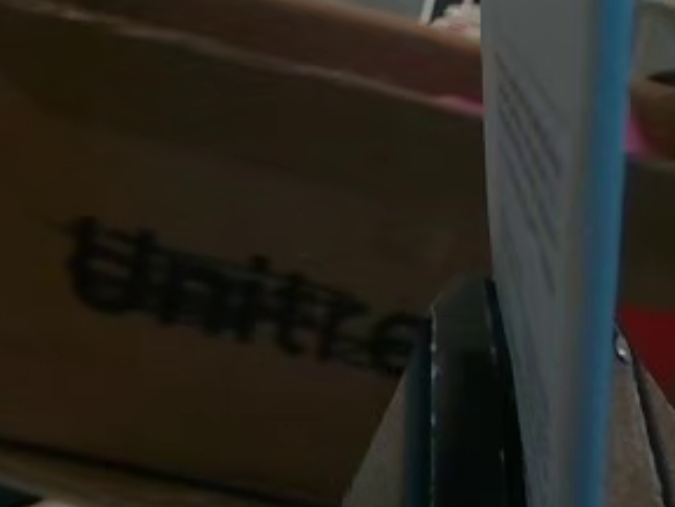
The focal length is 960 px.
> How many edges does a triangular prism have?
A triangular prism has nine edges.
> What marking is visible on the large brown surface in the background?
Dark printed lettering
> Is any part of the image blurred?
Yes, the dark lettering in the background is blurred.
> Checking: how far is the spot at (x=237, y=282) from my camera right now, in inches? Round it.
Around 16 inches.
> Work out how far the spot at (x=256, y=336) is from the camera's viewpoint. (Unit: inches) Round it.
16 inches.
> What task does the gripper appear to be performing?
Holding a thin, flat object
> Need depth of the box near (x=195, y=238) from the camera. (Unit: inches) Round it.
Somewhere near 16 inches.
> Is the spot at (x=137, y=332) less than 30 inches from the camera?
yes
